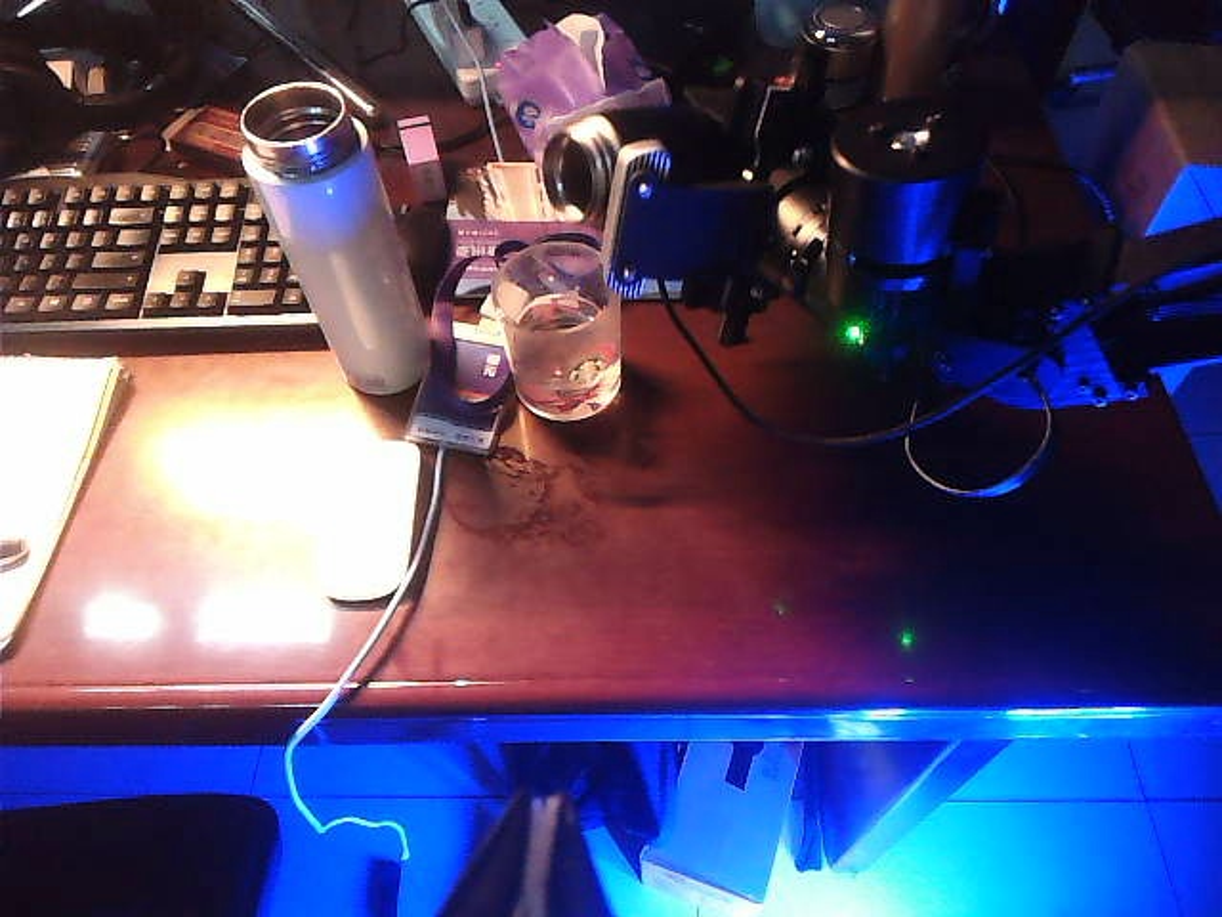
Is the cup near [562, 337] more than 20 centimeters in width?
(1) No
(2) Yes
1
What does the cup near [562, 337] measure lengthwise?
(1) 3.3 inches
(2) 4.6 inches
2
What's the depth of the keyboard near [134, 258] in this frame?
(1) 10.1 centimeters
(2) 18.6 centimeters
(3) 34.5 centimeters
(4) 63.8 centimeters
4
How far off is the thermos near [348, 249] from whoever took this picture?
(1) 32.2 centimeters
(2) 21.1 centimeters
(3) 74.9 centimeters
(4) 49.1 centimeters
4
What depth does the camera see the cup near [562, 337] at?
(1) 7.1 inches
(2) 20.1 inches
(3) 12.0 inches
2
